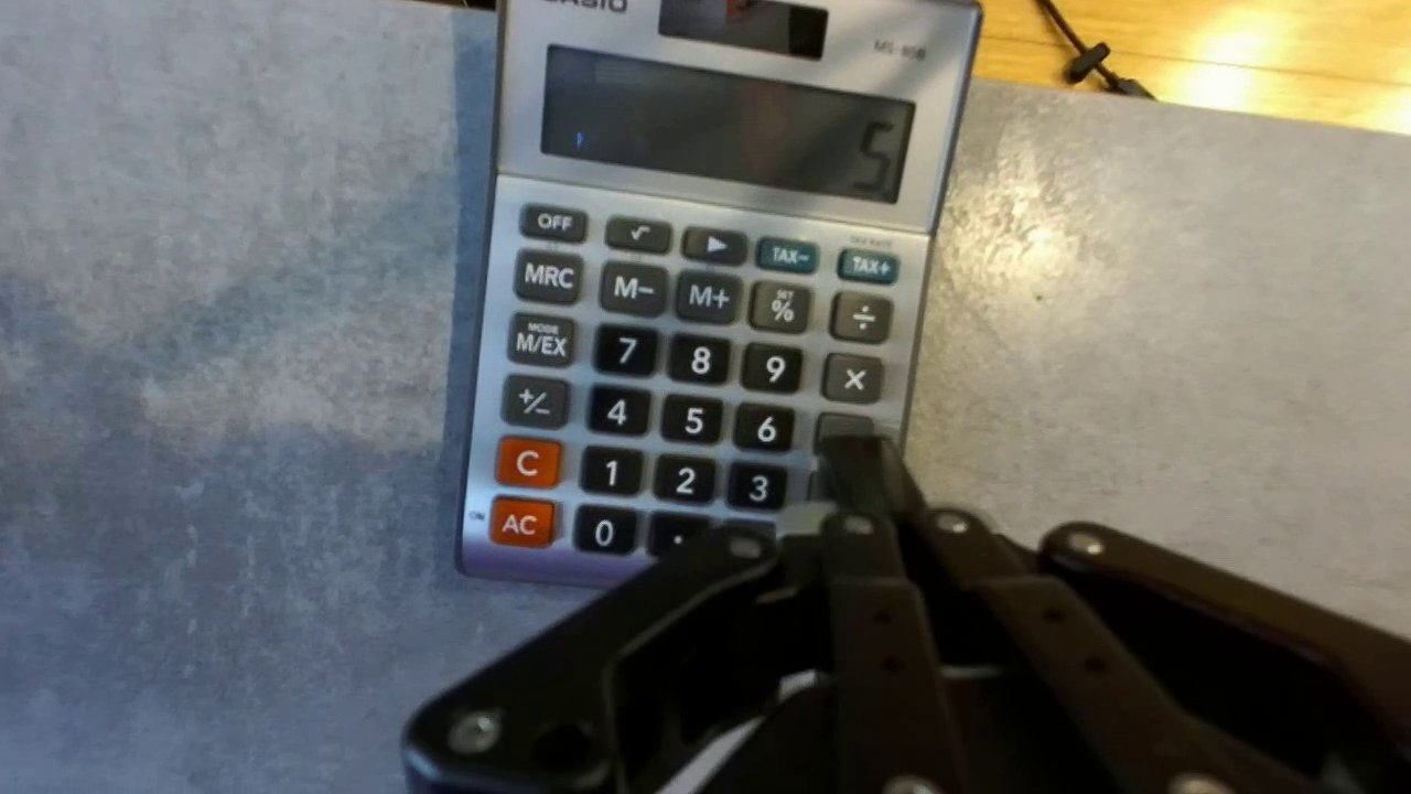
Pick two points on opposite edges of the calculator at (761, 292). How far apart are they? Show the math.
Actual size ≈ 10.1 cm
Endpoints: (485, 271), (923, 305)
Size in pixels = √((923 − 485)² + (305 − 271)²) = 439 px
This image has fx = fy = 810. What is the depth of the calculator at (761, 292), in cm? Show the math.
Depth = focal length × actual size / size in pixels = 810 × 10.1 / 439 = 18.6 cm
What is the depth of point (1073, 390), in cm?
21.2
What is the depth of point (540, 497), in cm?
18.9
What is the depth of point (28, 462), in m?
0.188
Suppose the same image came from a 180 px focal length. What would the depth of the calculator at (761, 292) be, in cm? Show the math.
Depth = focal length × actual size / size in pixels = 180 × 10.1 / 439 = 4.1 cm
